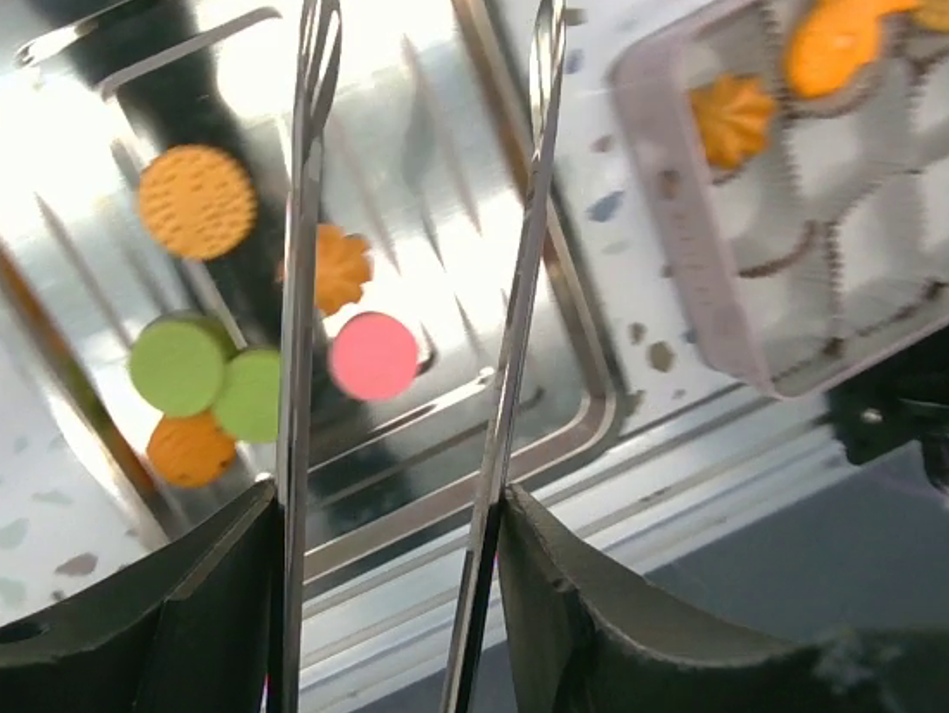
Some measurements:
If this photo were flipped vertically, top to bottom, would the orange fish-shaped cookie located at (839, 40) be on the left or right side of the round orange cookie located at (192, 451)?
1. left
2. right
2. right
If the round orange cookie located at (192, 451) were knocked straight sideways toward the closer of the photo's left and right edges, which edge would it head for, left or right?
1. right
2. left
2. left
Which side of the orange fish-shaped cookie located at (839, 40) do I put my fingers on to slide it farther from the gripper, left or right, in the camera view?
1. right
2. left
2. left
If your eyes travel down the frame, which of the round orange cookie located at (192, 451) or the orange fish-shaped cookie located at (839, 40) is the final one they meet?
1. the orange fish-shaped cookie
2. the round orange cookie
2. the round orange cookie
